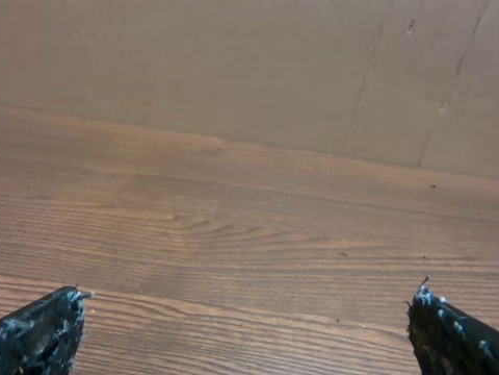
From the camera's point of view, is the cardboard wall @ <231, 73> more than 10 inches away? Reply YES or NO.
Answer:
YES
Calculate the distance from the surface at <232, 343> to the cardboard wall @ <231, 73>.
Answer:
17.2 inches
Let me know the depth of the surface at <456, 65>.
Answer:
21.5 inches
